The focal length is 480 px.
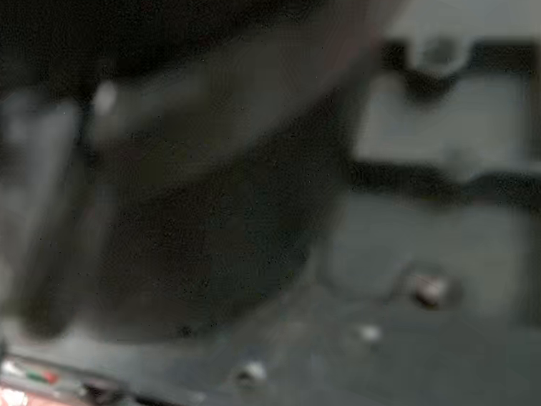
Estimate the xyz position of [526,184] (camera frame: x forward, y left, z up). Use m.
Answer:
(0.068, -0.028, 0.001)

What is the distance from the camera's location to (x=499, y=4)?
0.261 ft

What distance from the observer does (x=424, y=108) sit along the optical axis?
0.239 ft

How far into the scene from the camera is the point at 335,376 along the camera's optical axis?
0.179ft

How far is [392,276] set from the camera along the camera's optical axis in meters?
0.061

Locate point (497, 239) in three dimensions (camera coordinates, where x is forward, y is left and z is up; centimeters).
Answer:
(6.5, -2.4, -0.4)

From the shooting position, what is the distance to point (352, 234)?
6.4 centimetres

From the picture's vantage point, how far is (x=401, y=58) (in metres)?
0.076

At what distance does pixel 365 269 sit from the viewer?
0.203ft

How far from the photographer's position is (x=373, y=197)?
6.7cm

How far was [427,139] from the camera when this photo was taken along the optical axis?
0.230 feet

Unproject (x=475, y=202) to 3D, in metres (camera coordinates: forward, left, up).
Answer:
(0.067, -0.023, 0.000)
